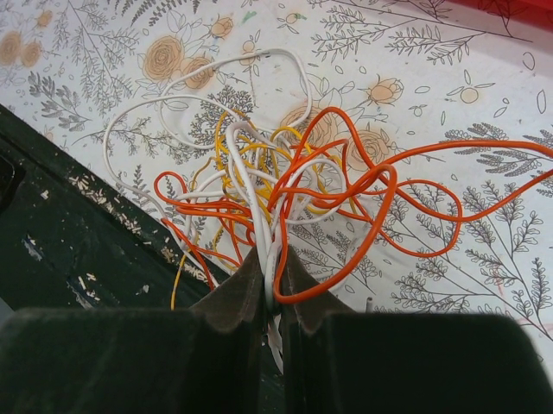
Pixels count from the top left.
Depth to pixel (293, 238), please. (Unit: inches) Approximately 8.6 inches
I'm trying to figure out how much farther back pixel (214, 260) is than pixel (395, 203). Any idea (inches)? Approximately 1.5 inches
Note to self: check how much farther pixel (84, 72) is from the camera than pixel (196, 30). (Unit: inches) Approximately 1.6 inches
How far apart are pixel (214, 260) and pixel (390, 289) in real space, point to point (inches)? Approximately 4.6 inches
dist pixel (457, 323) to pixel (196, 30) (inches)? Approximately 11.7 inches
